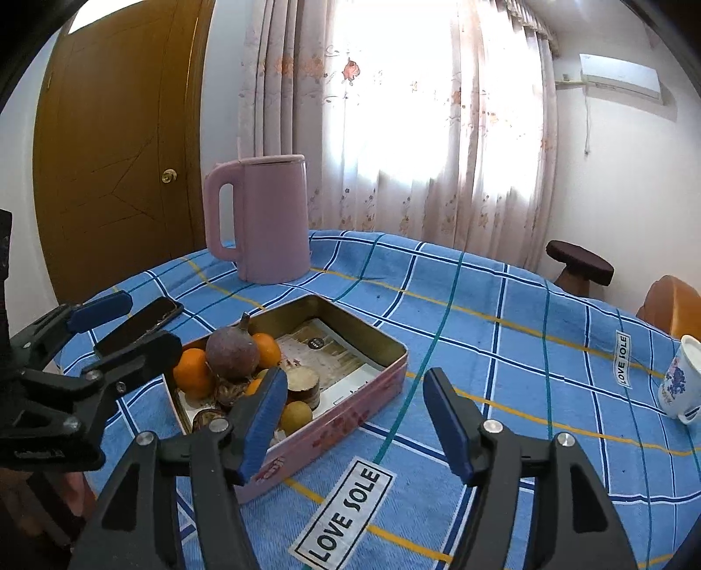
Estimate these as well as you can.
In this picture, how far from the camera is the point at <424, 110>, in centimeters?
About 104.8 cm

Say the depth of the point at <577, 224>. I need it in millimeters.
About 1681 mm

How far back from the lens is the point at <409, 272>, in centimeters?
About 43.6 cm

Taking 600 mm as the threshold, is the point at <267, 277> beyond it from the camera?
Nope

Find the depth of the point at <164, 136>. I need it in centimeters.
About 69.2 cm

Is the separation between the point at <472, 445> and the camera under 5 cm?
Nope

